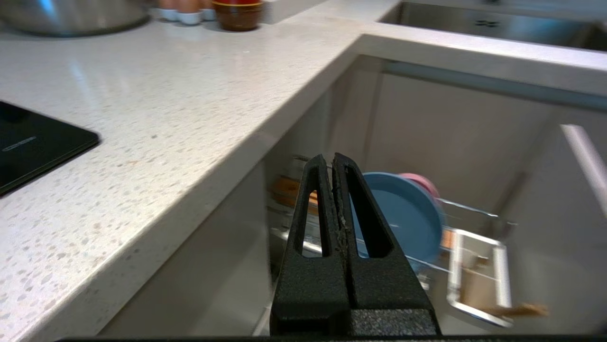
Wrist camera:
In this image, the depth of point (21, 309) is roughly 15 cm.
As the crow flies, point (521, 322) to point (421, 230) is 18 cm.
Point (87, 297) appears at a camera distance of 16 cm.
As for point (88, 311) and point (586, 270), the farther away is point (586, 270).
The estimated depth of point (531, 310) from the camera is 40 cm.
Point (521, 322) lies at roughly 43 cm from the camera.
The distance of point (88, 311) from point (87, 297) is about 1 cm.
